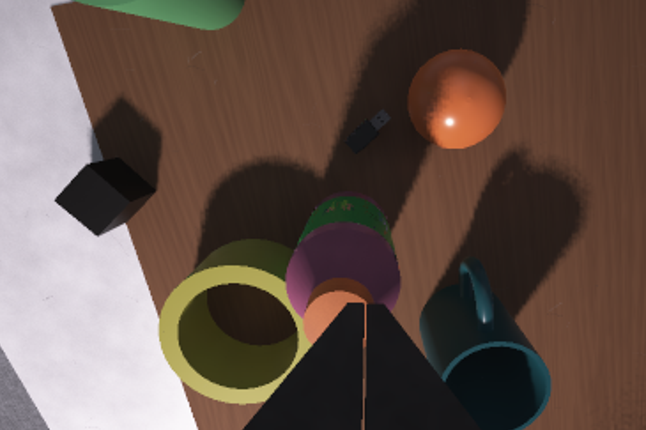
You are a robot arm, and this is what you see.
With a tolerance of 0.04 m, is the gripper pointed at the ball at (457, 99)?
nope
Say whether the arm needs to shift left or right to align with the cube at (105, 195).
left
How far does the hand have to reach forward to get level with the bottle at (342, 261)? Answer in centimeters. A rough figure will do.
3 cm
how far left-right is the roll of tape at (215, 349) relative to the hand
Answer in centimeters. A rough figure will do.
11 cm left
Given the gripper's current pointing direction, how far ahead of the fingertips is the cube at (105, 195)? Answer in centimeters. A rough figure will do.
10 cm
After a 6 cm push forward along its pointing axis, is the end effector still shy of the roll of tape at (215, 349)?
yep
